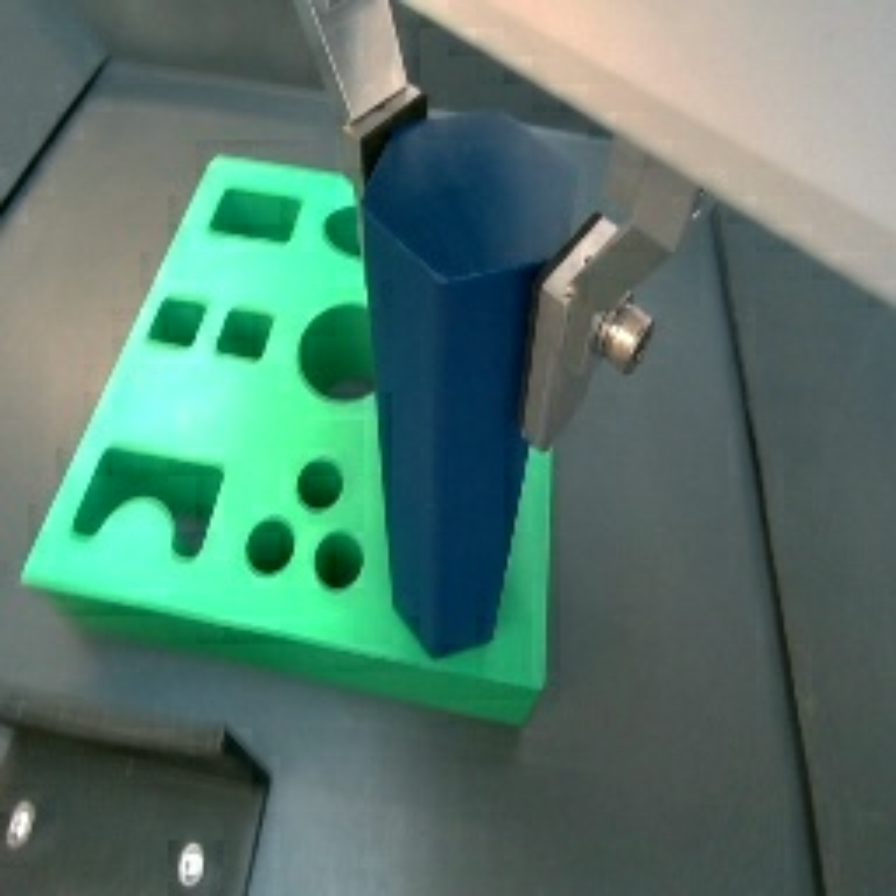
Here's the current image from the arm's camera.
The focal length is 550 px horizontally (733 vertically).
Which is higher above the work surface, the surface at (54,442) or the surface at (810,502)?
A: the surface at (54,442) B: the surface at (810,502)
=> B
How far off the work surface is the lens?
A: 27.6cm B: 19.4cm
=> A
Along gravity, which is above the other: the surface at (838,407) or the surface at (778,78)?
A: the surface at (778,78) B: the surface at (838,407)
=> A
